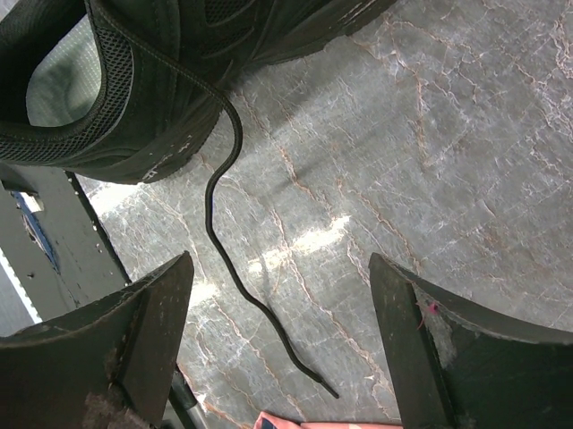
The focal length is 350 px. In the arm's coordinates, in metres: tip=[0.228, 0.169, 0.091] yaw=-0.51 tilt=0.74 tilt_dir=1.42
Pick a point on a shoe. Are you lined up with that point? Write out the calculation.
Shoe: pixel (149, 118)
Going straight down, the gripper lands at: (319, 225)
Error right in the picture ≈ -0.067 m
Error up in the picture ≈ 0.063 m
Picture right, in the arm's axes = (cos(yaw), sin(yaw)) = (cos(-0.51), sin(-0.51)) = (0.873, -0.488)
Picture up, in the arm's axes = (-sin(yaw), cos(yaw)) = (0.488, 0.873)
Move = error right × picture right + error up × picture up = -0.067 × (0.873, -0.488) + 0.063 × (0.488, 0.873) = (-0.028, 0.088) m
Target = tip + move = (0.228, 0.169) + (-0.028, 0.088) = (0.200, 0.257) m
Length of the move = √((-0.028)² + 0.088²) = 0.092 m
Lined up (within 0.02 m)? 0.092 ≥ 0.02, so no
